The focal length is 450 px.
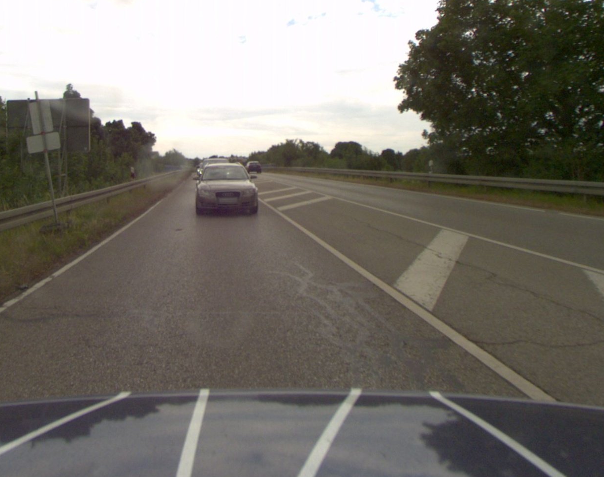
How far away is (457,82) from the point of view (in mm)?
19864

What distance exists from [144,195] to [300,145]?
53.4 m

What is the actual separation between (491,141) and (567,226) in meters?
11.6

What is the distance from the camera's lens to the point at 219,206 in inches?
459

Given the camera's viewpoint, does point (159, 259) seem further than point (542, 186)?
No

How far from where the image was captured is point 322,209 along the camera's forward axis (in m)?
14.3

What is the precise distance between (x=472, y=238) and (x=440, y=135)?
15.5 m

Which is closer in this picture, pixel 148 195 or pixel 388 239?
pixel 388 239

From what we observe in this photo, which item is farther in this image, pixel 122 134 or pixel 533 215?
pixel 122 134

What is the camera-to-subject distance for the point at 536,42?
62.8ft

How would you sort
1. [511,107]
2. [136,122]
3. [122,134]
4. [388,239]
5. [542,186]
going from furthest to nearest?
[136,122] → [122,134] → [511,107] → [542,186] → [388,239]

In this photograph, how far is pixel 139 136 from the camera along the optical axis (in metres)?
57.2

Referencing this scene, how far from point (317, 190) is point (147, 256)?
15479 mm

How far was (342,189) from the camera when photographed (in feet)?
73.3

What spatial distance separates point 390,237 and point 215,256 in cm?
374

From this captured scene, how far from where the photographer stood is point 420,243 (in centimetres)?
900

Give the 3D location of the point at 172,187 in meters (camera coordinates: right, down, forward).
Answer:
(-7.42, -2.76, 24.25)

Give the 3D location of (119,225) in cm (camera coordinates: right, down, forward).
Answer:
(-448, -25, 1036)

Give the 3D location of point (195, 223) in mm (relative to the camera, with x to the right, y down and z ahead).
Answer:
(-2863, -377, 11501)

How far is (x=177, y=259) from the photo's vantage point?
7390mm

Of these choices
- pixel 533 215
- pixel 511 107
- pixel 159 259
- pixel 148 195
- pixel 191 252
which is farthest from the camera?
pixel 511 107

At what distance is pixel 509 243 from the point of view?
9.08 meters

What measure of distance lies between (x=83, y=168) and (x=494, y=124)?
17.4 metres
